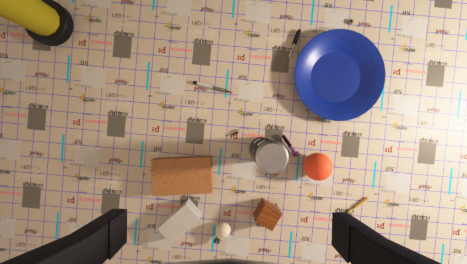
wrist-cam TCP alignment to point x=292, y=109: right by 5.3 inches, up by 3.8 inches
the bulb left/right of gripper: left
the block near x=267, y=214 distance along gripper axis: 12.6 inches
